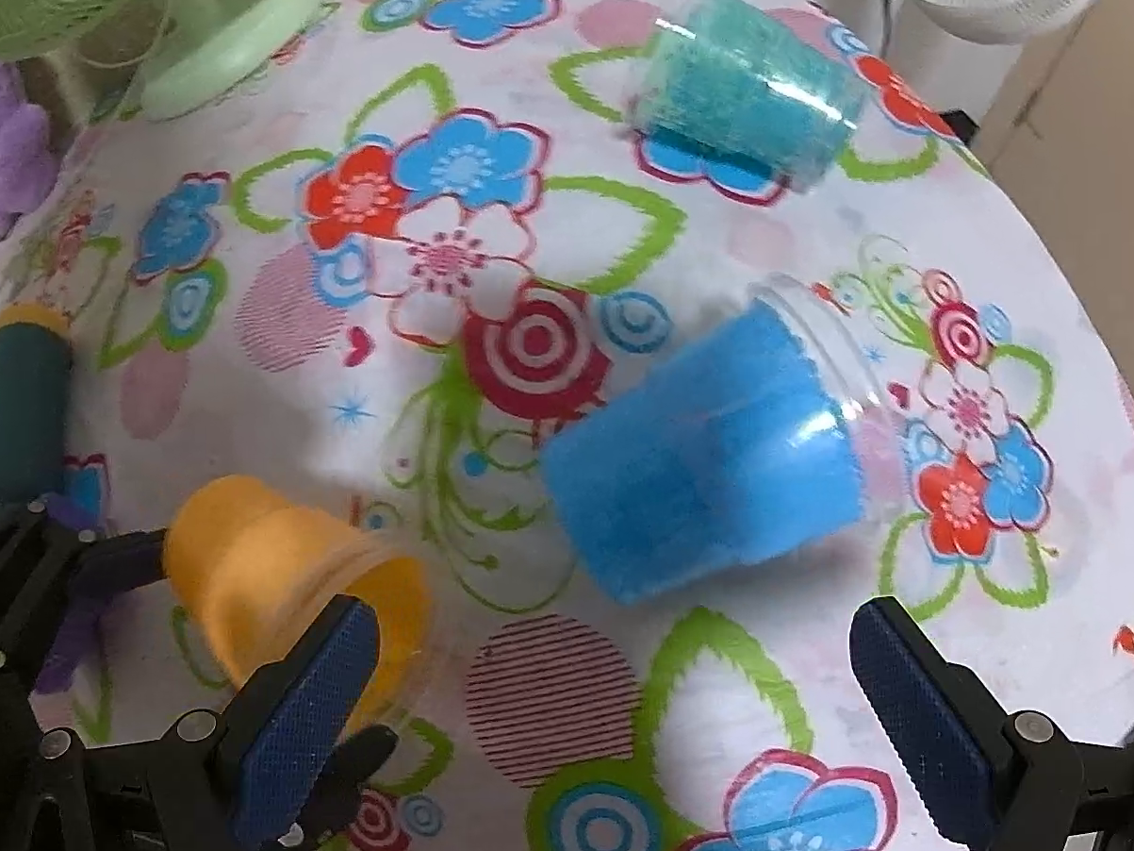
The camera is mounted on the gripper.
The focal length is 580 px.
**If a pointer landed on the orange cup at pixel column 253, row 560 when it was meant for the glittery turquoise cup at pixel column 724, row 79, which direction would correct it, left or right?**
Right.

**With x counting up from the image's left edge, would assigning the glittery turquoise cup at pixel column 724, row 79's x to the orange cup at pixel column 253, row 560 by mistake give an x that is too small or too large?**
Too large.

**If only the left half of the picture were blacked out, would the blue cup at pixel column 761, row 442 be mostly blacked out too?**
No.

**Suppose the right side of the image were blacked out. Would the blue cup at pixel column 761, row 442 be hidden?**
Yes.

